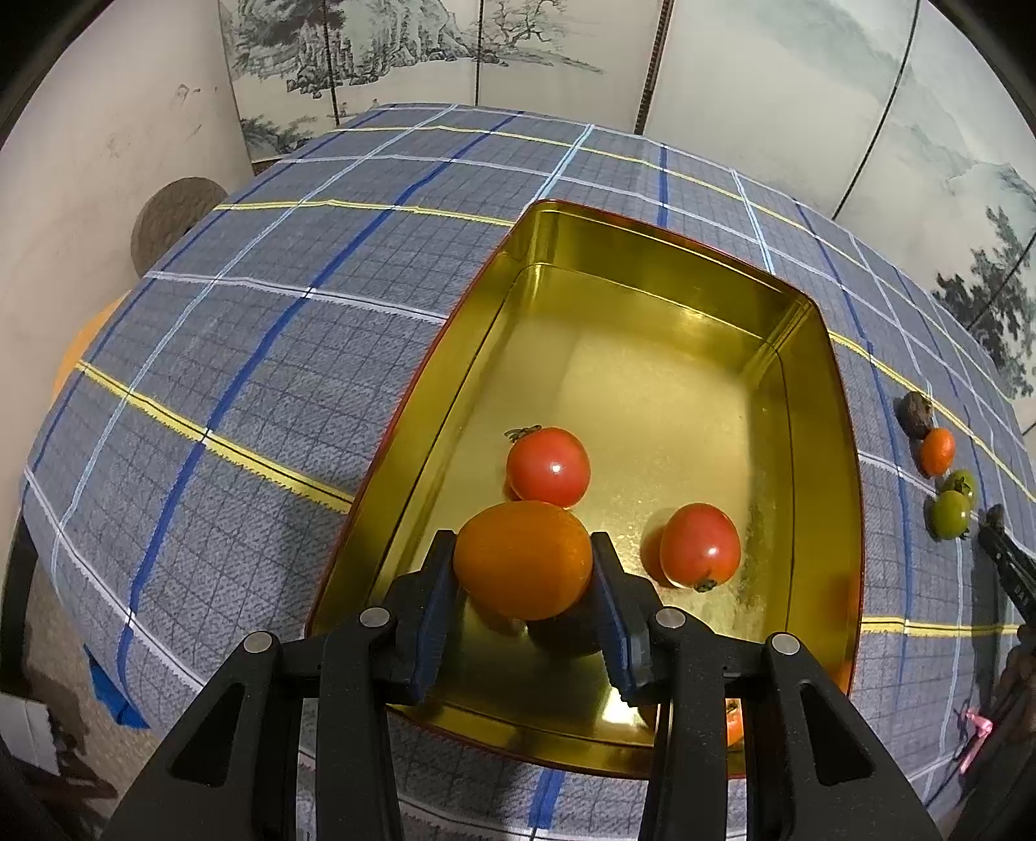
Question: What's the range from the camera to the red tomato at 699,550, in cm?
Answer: About 12.4 cm from the camera.

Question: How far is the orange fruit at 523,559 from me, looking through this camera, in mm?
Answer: Looks like 96 mm.

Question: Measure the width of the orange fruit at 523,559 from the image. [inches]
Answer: Probably around 1.4 in.

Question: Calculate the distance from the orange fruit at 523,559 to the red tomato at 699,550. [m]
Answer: 0.069 m or so.

